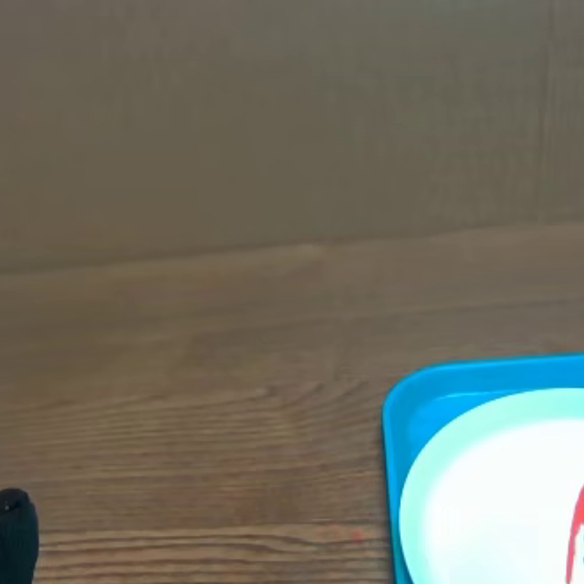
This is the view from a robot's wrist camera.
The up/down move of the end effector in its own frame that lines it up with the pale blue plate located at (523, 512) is 13.7 centimetres down.
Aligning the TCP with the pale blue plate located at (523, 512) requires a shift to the right.
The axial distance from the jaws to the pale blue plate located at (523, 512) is 14.1 centimetres.
